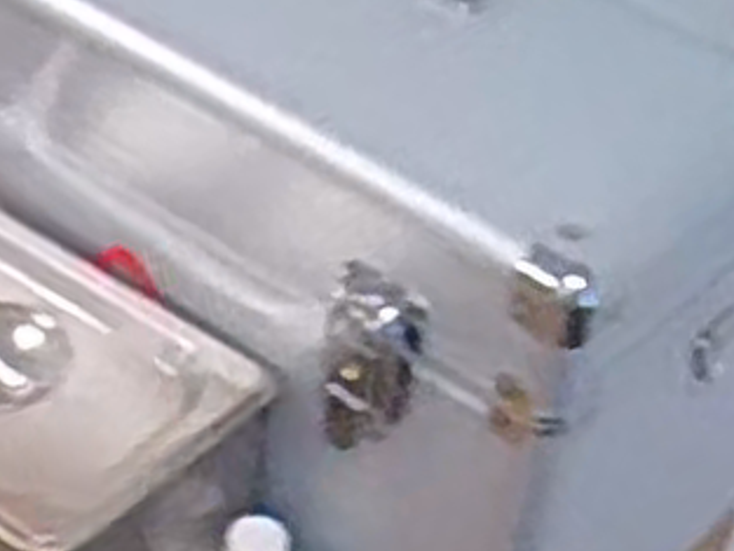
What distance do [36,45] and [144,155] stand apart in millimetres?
56

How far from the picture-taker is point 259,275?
55.6 cm

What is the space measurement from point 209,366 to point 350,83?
158 mm

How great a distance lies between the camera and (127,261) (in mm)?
605

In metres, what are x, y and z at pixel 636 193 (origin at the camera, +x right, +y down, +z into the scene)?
(0.097, -0.029, 0.613)

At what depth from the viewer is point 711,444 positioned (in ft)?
2.129

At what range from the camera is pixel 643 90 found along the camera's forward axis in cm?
60.4

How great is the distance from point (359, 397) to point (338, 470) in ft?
0.137

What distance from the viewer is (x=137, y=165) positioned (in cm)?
57.2

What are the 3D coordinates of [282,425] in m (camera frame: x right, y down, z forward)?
(-0.029, 0.051, 0.576)

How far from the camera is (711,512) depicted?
2.244 feet

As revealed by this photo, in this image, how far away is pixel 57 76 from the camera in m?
0.575

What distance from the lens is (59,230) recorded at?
2.047 ft

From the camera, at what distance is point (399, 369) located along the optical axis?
526 mm

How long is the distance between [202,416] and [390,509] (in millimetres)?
70

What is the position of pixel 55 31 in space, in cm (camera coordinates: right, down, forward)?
(-10.4, -8.2, 56.9)

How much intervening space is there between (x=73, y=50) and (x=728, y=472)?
30.5cm

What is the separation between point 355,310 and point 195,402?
0.075 metres
